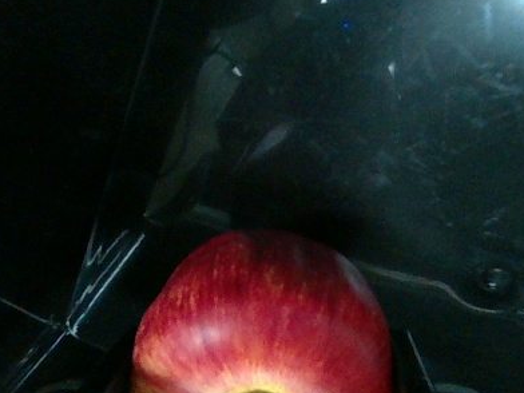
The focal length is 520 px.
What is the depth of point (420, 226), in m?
0.190
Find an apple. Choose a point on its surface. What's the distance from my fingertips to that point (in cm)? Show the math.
Where the fingertips would meet: at (267, 366), depth ≈ 16.4 cm
Apple: at (264, 384), depth ≈ 12.5 cm
Ahead = object depth - fingertip depth = 12.5 - 16.4 = -3.9 cm
Right of the fingertips ≈ 0.2 cm
Down from the fingertips ≈ -1.0 cm
Total distance = √(ahead² + right² + down²) = √((-3.9)² + 0.2² + (-1.0)²) = 4.0 cm
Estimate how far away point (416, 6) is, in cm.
16.2
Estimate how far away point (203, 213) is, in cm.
19.7
